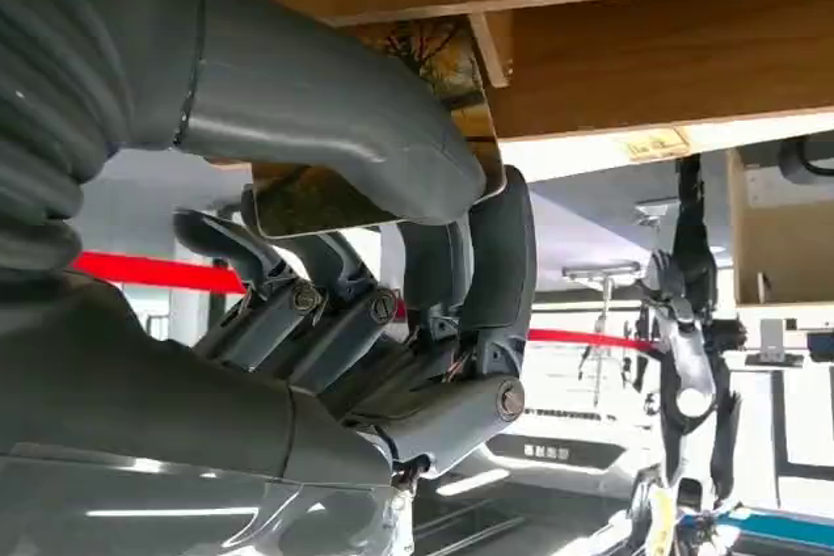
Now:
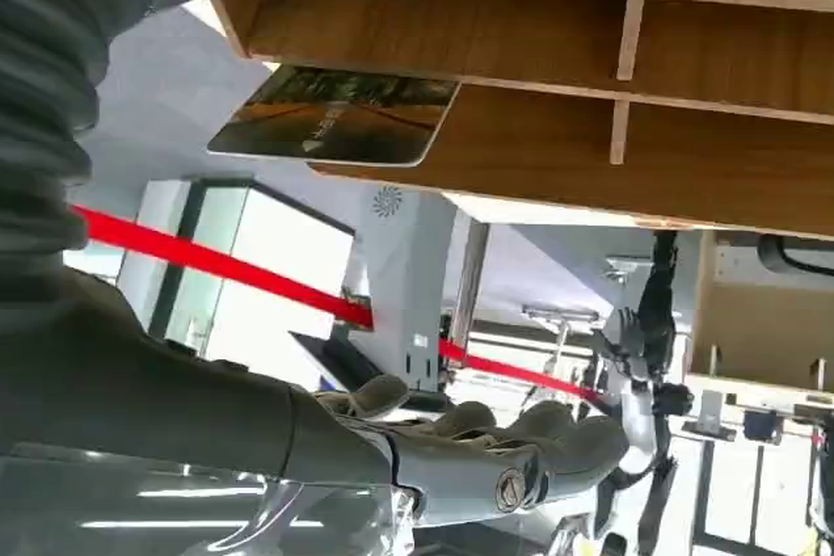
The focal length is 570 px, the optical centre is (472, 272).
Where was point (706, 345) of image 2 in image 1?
[751, 274]
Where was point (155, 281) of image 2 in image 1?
[201, 313]
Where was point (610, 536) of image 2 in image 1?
[683, 482]
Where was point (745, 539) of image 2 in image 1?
[832, 462]
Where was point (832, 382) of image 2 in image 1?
out of view
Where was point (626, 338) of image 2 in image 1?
[665, 282]
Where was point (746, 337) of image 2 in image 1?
[792, 259]
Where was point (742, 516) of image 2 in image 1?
[825, 439]
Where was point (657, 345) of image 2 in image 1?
[698, 283]
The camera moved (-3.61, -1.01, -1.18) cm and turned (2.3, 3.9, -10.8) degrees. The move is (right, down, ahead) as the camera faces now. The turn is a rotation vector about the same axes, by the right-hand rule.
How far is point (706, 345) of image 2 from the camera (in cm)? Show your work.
In image 1: (751, 274)
Lens distortion: small
With the camera's turn undone = (751, 274) rotated by (-2.3, -3.9, 10.8) degrees = (698, 344)
Parallax in x = 698 - 706 = -8 px, too small to triangulate
Depth by eye ≈ 246.4 cm
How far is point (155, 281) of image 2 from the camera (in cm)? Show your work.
In image 1: (201, 313)
Lens distortion: small
With the camera's turn undone = (201, 313) rotated by (-2.3, -3.9, 10.8) degrees = (146, 281)
Parallax in x = 146 - 155 = -9 px, too small to triangulate
Depth by eye ≈ 351.0 cm
